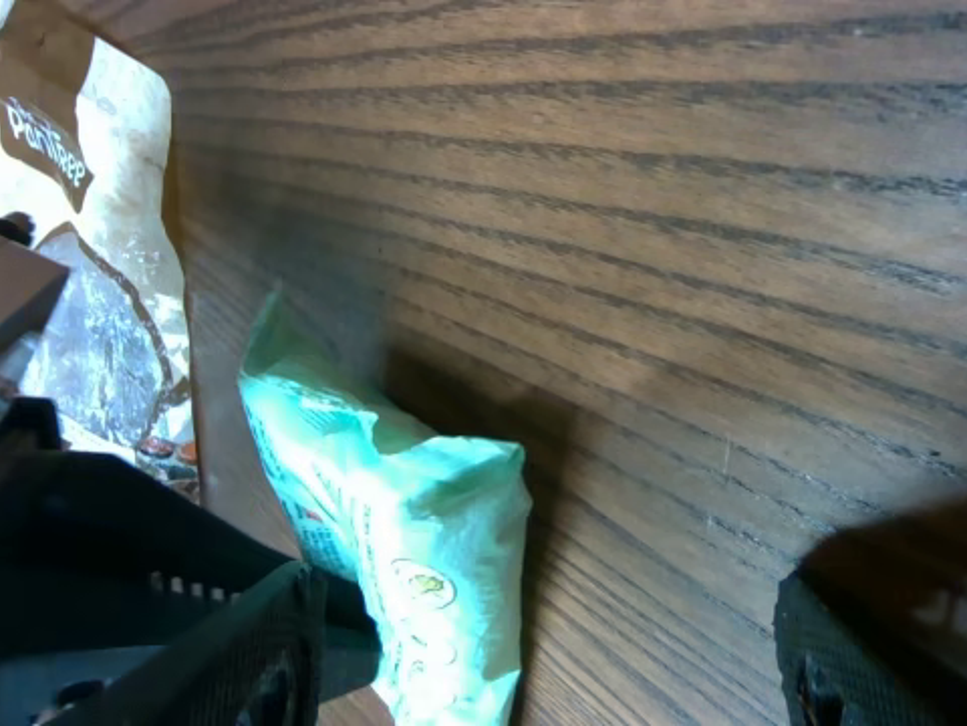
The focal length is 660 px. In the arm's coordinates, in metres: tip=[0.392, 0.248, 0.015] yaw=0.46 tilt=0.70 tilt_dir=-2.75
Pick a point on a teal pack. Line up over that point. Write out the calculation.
Teal pack: at (403, 497)
Spot straight below the gripper: (656, 525)
Error right in the image: about -0.032 m
Error up in the image: about 0.005 m
Image right, in the arm's axes = (cos(yaw), sin(yaw)) = (cos(0.46), sin(0.46)) = (0.896, 0.444)
Image up, in the arm's axes = (-sin(yaw), cos(yaw)) = (-0.444, 0.896)
Move = error right * image right + error up * image up = -0.032 * (0.896, 0.444) + 0.005 * (-0.444, 0.896) = (-0.031, -0.010) m
New position = tip + move = (0.392, 0.248) + (-0.031, -0.010) = (0.361, 0.238) m
Distance to move = sqrt((-0.031)^2 + (-0.010)^2) = 0.033 m
Lined up already (within 0.02 m)? 0.033 >= 0.02, so no
